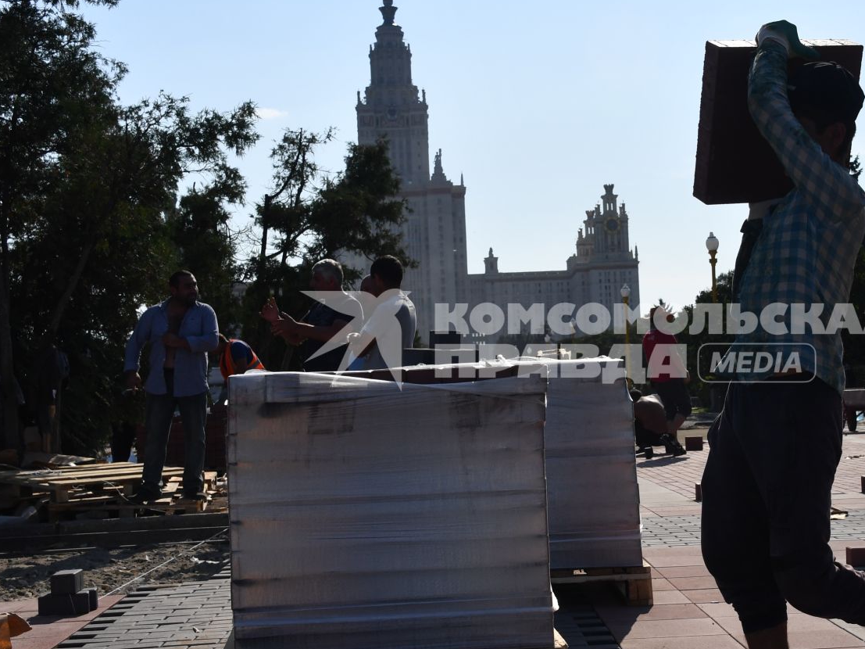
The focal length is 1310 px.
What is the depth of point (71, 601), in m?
7.168
